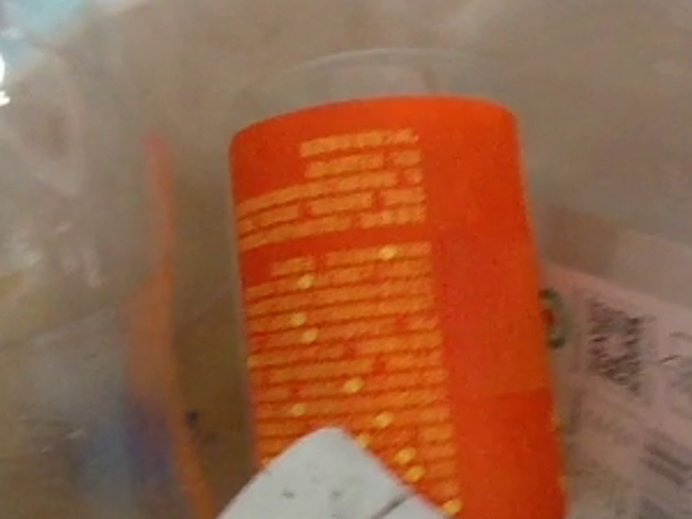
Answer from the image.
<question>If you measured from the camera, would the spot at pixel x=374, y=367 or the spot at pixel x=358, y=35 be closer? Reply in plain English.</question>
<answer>The spot at pixel x=374, y=367 is in front.</answer>
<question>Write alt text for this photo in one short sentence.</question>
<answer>Close-up of an orange-labelled cylindrical container surrounded by blurry, clear plastic-like material.</answer>
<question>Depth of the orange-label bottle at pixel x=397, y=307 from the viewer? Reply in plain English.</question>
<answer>Close to 14.4 cm.</answer>
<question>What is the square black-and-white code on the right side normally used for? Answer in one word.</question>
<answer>Scanning</answer>
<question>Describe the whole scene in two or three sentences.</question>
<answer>A cylindrical container with a bright orange label covered in yellowish printed text stands in the middle, with a pale rounded shape overlapping its lower part. Around it are blurry, clear plastic-like surfaces, with a thin orange strip and a bluish patch on the left. On the right is a pale printed area with a square black-and-white code.</answer>
